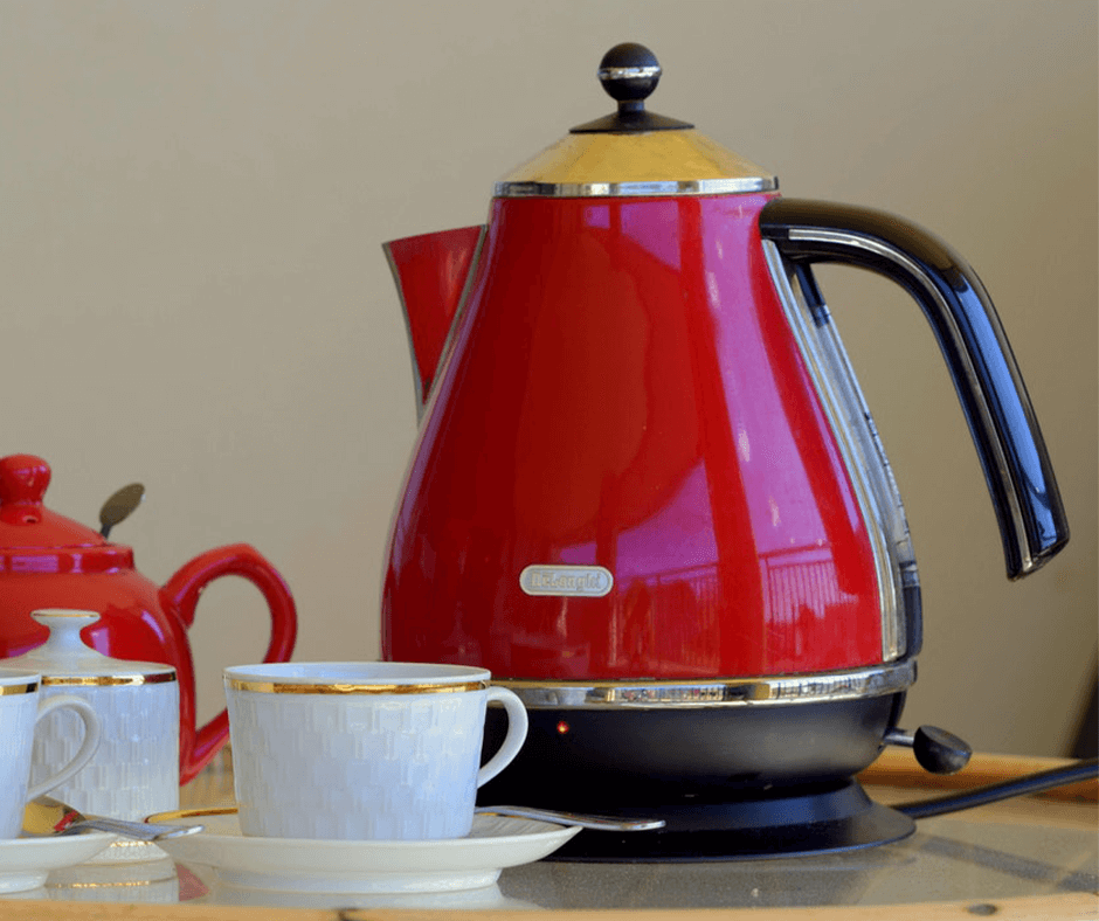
What's the physical length of the metal spoon near (481, 810)?
159 mm

When you look at this picture and think about how far things are from the camera, which would you say is nearer, the white saucer near (365, 856) or the red electric kettle near (681, 471)?
the white saucer

Please tell me how long the white teacup near (364, 748) is.
87 mm

Before I go further, how long is the white saucer near (365, 856)?
119 mm

